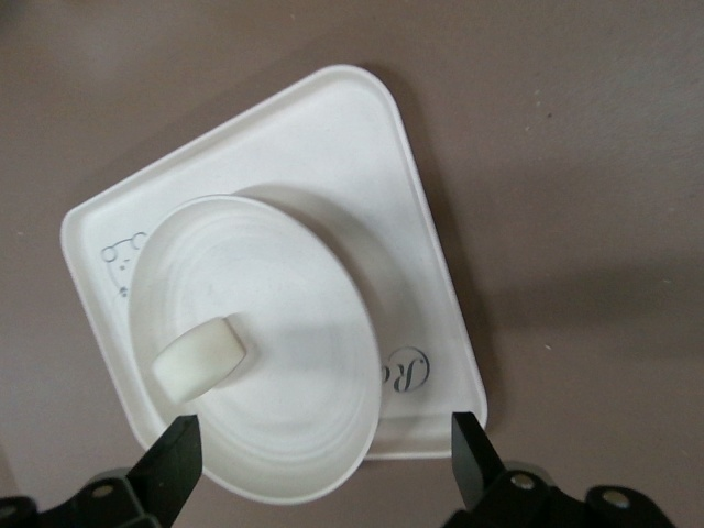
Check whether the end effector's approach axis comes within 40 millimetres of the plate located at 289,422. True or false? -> false
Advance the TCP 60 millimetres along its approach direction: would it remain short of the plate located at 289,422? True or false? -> true
